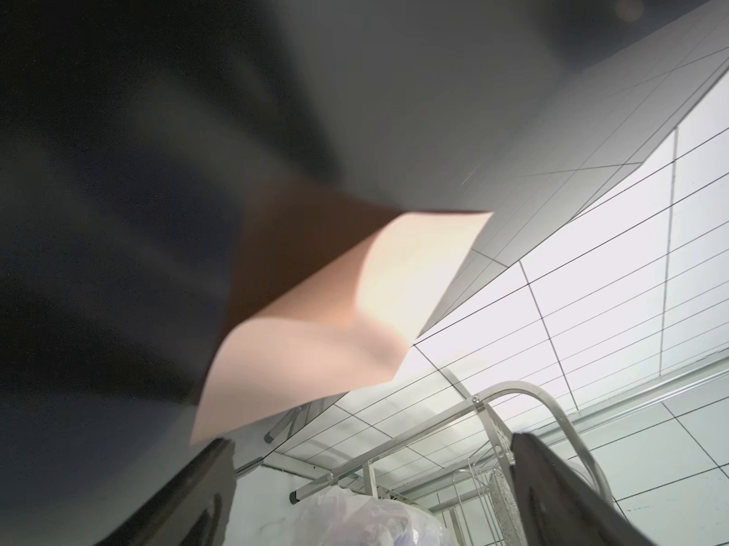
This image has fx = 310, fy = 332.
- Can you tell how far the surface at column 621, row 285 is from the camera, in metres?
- roughly 0.403 metres
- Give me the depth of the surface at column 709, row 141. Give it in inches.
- roughly 11.5 inches
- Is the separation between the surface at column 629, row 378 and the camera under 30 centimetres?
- no
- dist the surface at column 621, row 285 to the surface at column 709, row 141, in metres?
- roughly 0.171 metres
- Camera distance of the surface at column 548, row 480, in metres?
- roughly 0.080 metres
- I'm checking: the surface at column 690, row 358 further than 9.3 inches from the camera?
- yes
